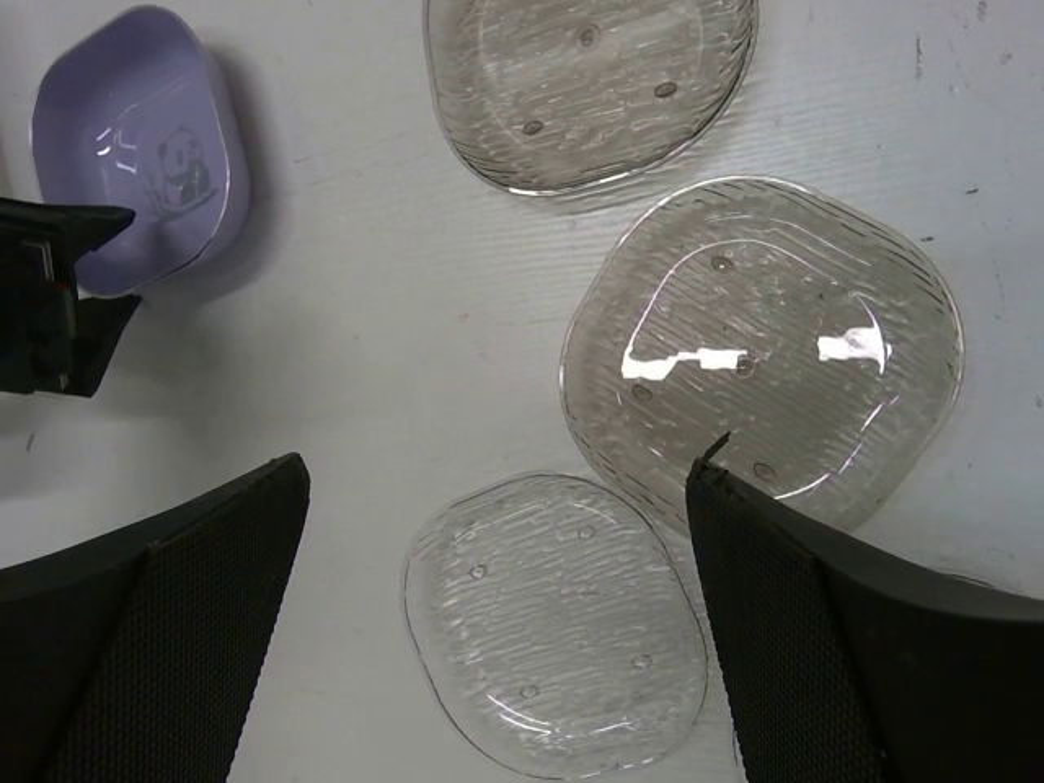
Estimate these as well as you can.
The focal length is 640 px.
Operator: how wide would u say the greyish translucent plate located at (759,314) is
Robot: About 6.0 in.
